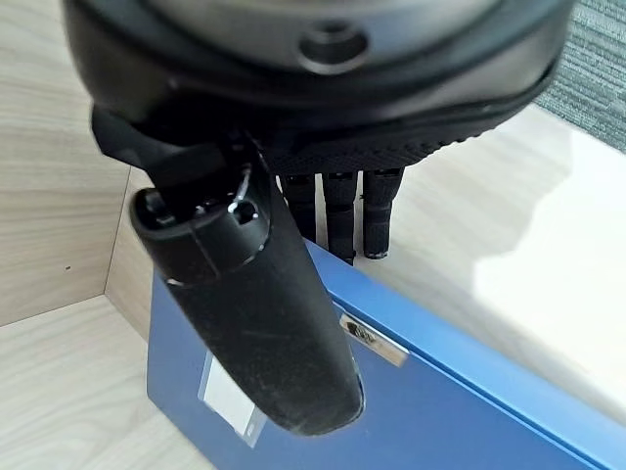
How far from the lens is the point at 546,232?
0.486 ft

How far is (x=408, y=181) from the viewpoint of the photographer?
0.173 meters

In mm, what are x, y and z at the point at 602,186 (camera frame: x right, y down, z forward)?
(133, -26, 136)

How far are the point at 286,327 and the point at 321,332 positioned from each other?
0.033 feet

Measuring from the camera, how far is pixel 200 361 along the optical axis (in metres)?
0.209

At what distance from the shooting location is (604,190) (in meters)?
0.136

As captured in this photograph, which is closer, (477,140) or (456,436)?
(456,436)

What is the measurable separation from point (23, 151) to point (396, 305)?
284mm

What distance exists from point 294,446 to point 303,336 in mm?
150

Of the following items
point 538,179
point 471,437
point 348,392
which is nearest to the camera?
point 348,392

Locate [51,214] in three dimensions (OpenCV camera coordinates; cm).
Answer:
(-22.9, -2.5, 26.3)

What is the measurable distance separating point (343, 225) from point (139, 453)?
0.253 meters

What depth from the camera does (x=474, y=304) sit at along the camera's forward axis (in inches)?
6.65

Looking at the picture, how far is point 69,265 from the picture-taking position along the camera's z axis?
0.302 m

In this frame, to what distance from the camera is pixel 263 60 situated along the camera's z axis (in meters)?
0.044

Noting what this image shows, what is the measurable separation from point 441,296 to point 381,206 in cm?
7.1

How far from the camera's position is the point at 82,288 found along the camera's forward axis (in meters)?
0.322

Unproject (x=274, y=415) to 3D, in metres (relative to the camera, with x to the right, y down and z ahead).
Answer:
(-0.010, 0.045, 0.078)

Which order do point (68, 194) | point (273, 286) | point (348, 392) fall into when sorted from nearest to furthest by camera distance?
point (273, 286) → point (348, 392) → point (68, 194)

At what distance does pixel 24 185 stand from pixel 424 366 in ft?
1.013

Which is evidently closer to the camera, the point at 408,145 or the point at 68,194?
the point at 408,145

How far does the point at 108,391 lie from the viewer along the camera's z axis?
26.4cm

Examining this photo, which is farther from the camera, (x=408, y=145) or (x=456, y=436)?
(x=456, y=436)
